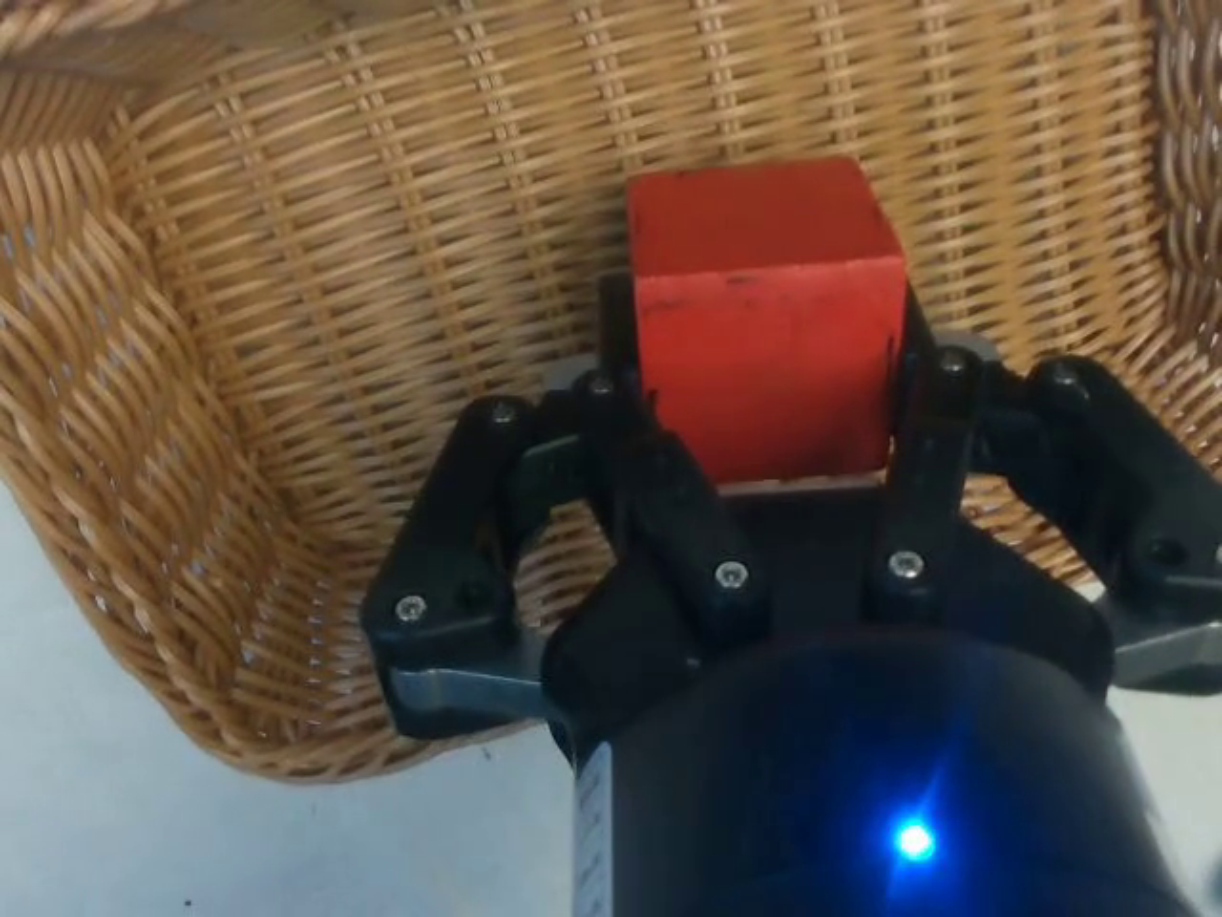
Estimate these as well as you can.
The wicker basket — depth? ~275 millimetres
